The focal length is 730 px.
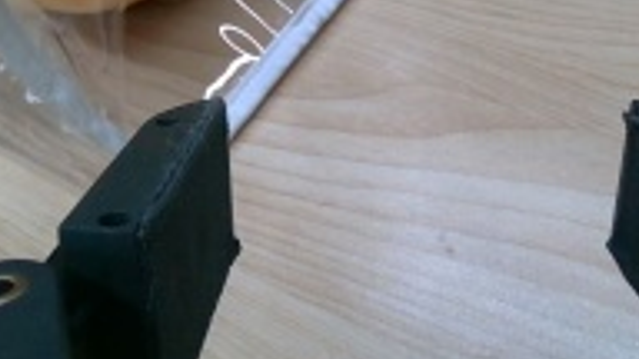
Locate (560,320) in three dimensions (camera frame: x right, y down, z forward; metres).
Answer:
(0.062, 0.036, 0.183)

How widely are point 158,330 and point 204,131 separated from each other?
28mm

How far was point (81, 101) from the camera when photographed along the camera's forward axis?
203 mm

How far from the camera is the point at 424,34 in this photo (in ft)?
0.84

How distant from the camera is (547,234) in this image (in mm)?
199

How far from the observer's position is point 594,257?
19.1 centimetres

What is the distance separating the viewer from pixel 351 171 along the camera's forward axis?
9.03 inches

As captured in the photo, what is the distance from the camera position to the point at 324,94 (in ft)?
0.83

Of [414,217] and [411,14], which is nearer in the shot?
[414,217]

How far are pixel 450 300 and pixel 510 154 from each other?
0.169 ft

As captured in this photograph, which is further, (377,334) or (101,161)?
(101,161)

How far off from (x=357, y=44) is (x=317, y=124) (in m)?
0.04

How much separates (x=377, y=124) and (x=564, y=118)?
0.06 m

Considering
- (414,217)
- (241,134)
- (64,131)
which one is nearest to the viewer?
(414,217)

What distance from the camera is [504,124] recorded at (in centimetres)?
22.5

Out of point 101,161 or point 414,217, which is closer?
point 414,217

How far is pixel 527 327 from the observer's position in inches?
7.27

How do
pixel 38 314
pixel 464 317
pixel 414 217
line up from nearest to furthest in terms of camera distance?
pixel 38 314 → pixel 464 317 → pixel 414 217

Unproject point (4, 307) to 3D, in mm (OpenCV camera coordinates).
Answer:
(-28, 11, 67)

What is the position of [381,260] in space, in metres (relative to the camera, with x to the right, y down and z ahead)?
(0.018, 0.023, 0.207)

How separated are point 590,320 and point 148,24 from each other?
21.0 cm

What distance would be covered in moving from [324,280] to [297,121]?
0.208ft

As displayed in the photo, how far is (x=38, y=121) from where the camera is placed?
0.28 meters
